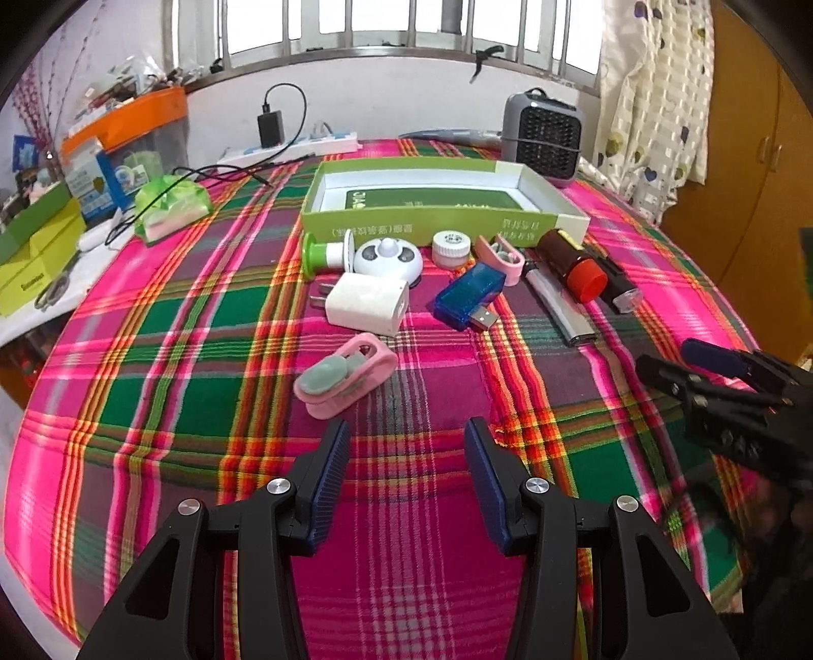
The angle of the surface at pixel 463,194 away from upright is 88°.
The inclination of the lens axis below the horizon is 46°.
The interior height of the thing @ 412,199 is 3.3 cm.
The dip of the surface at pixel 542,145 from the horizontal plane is 84°.
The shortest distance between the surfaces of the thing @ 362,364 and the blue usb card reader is 4.2 cm.
